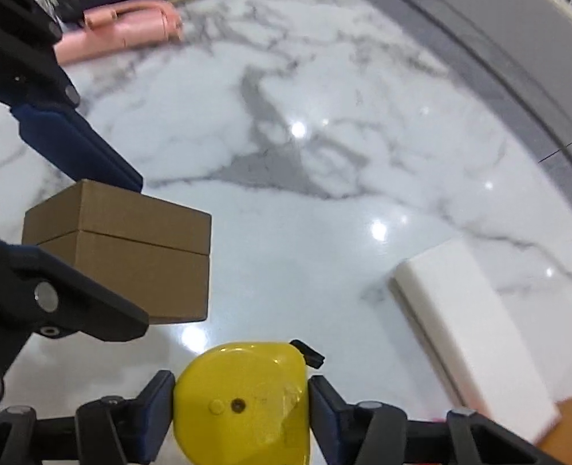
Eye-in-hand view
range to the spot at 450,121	40 cm
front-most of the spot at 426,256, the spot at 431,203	the spot at 426,256
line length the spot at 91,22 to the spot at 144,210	31 cm
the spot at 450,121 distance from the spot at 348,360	27 cm
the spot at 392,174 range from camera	35 cm
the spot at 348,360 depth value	26 cm
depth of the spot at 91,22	33 cm
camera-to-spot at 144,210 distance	12 cm
